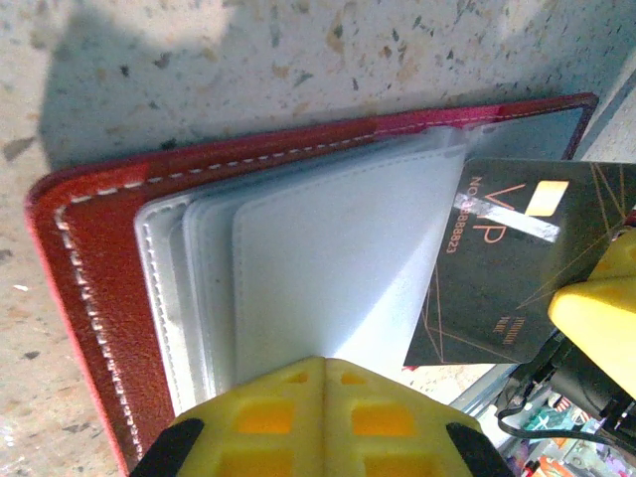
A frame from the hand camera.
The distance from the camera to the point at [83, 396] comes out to 2.7 inches.
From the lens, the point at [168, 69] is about 2.0 inches away.
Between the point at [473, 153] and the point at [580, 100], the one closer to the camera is the point at [473, 153].
